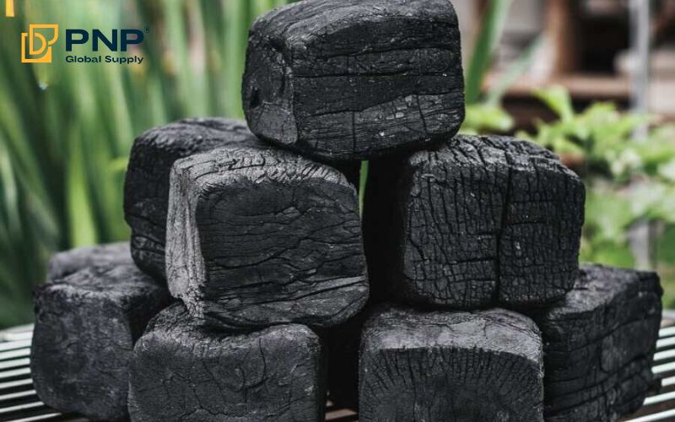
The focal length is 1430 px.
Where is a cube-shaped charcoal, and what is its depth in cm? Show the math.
Pixel: (474, 225)
Opposite edges: (364, 229), (582, 222)
Size in the image = √((582 - 364)² + (229 - 222)²) = 218 px
Physical size ≈ 5.8 cm
Distance from the camera = focal length × physical size / size in the image = 1430 × 5.8 / 218 = 38.0 cm
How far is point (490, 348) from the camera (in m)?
0.363
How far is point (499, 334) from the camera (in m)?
0.368
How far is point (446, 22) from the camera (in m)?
0.382
